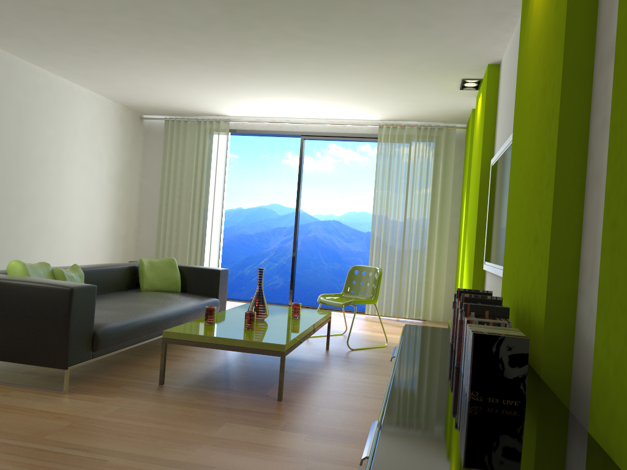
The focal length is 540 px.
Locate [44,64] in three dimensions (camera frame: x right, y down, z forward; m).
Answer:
(-2.86, -1.81, 5.78)

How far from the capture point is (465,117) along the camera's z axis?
6787mm

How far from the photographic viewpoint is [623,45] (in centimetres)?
130

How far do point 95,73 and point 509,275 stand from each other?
5.08m

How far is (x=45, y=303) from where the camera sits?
315 centimetres

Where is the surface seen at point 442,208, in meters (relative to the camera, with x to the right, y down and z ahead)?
(1.69, -0.34, 7.11)

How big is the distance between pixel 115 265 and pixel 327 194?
9215mm

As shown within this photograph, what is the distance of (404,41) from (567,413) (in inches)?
139

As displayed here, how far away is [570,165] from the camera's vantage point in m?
1.90

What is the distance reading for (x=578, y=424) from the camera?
140cm

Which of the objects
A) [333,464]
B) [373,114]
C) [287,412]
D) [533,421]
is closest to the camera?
[533,421]

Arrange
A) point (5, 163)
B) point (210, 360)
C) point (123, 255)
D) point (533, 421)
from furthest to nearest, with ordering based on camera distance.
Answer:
point (123, 255) → point (5, 163) → point (210, 360) → point (533, 421)

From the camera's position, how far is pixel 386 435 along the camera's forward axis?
122 cm

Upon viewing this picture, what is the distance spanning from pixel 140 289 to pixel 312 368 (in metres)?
2.00

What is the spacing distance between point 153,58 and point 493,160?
333 cm

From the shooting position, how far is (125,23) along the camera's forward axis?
14.5 feet

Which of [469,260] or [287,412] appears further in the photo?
[469,260]

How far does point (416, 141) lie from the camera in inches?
283

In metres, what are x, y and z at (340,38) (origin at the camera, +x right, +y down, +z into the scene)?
(0.22, -1.60, 4.41)

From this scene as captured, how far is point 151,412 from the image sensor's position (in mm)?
2948

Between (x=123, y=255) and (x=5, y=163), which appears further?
(x=123, y=255)

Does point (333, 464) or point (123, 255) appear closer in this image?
point (333, 464)

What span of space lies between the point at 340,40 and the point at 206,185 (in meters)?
3.91
